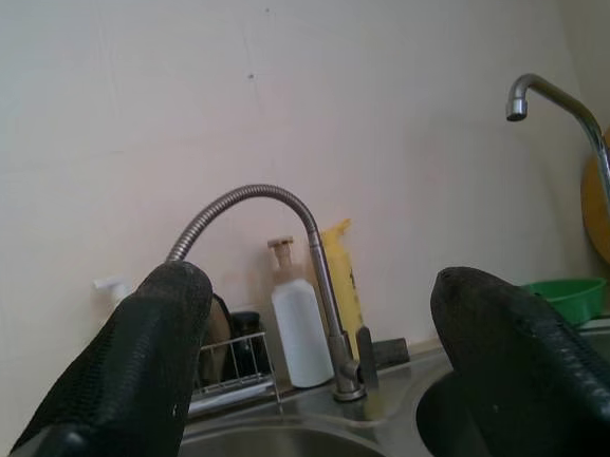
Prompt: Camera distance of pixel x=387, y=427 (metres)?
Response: Close to 0.416 metres.

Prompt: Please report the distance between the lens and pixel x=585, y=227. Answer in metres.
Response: 0.754 metres from the camera.

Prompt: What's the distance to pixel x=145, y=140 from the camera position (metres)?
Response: About 0.591 metres from the camera.

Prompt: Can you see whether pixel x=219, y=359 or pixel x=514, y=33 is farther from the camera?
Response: Pixel x=514, y=33 is farther.

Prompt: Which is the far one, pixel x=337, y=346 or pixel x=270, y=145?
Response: Pixel x=270, y=145 is deeper.

